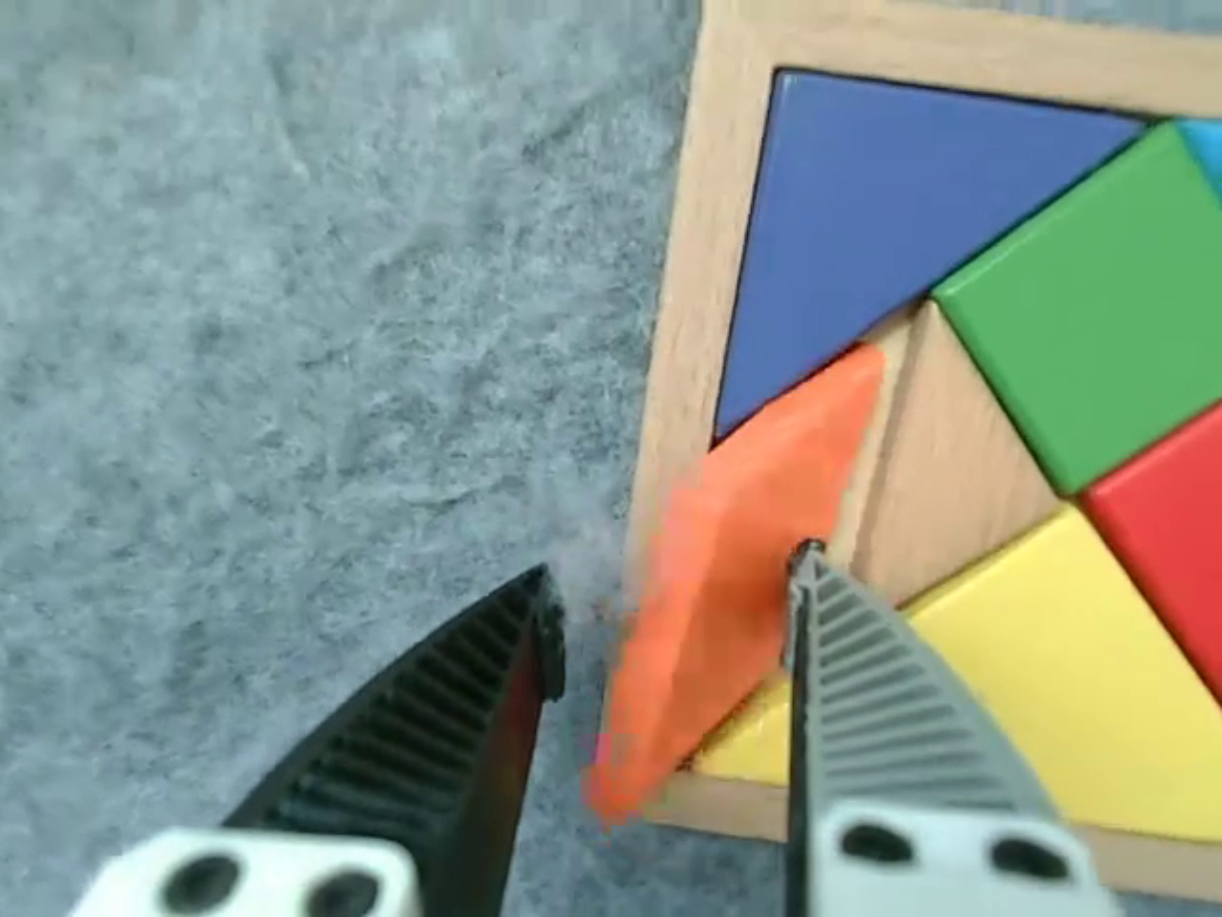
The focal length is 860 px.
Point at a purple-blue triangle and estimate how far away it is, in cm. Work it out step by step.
Pixel: (898, 213)
Endpoints: (779, 71), (934, 282)
Span in pixels = √((934 − 779)² + (282 − 71)²) = 262 px
True span ≈ 3.4 cm
Depth = focal length × true span / span in pixels = 860 × 3.4 / 262 = 11.2 cm
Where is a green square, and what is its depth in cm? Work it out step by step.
Pixel: (1098, 308)
Endpoints: (1050, 207), (1189, 417)
Span in pixels = √((1189 − 1050)² + (417 − 207)²) = 252 px
True span ≈ 3.4 cm
Depth = focal length × true span / span in pixels = 860 × 3.4 / 252 = 11.6 cm
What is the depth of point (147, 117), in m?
0.123
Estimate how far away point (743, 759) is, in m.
0.135
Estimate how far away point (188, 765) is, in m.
0.144
